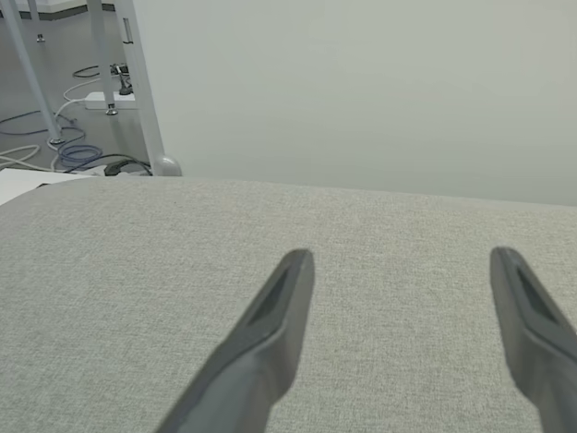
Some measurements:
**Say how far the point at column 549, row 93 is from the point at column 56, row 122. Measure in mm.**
1370 mm

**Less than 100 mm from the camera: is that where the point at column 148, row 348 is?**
No

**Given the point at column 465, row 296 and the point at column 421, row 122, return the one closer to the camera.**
The point at column 465, row 296

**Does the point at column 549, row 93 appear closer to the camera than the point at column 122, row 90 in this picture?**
Yes

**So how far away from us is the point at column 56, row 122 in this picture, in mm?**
1475 mm

